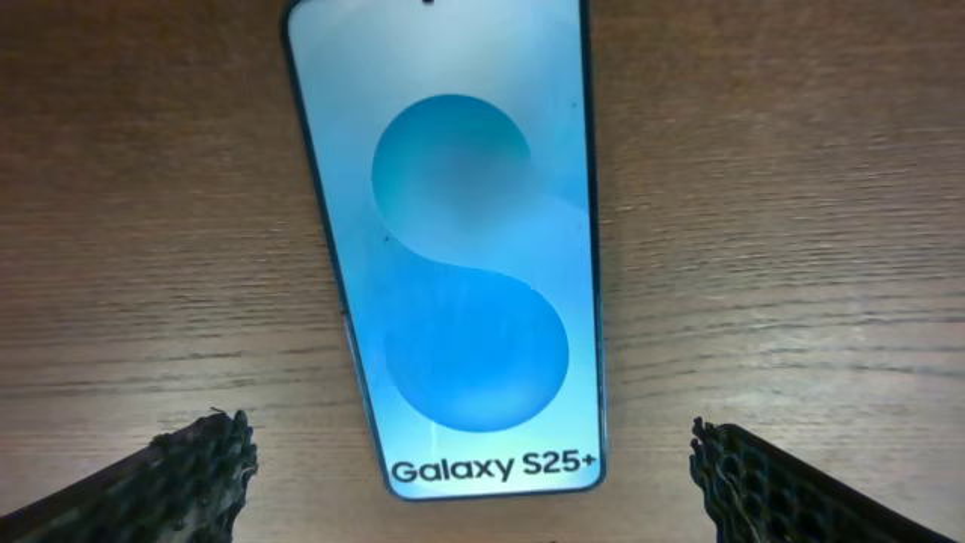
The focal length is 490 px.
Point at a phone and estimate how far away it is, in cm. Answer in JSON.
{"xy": [444, 85], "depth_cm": 12.3}
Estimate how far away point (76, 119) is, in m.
0.136
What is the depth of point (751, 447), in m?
0.083
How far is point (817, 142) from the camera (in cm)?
13.4
